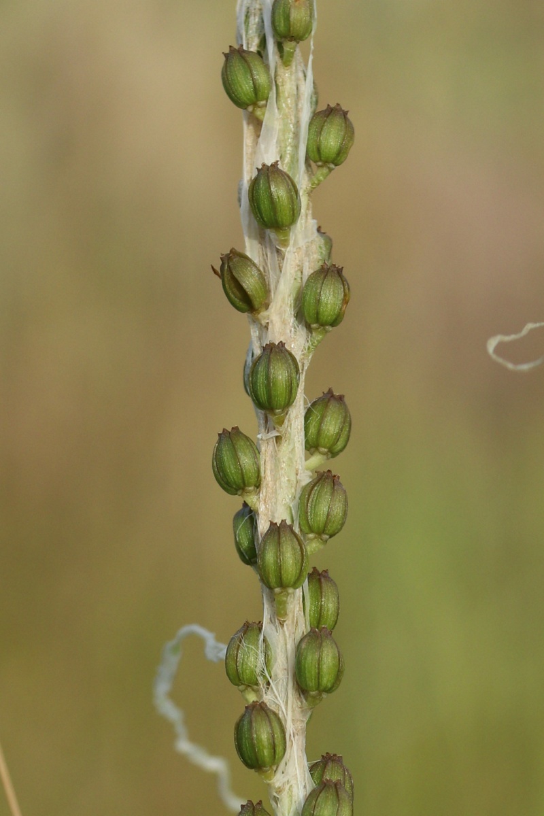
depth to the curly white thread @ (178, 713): 9.2 cm
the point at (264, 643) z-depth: 8.1 cm
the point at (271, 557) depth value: 7.7 cm
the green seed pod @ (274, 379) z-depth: 7.8 cm
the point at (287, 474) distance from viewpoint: 8.3 cm
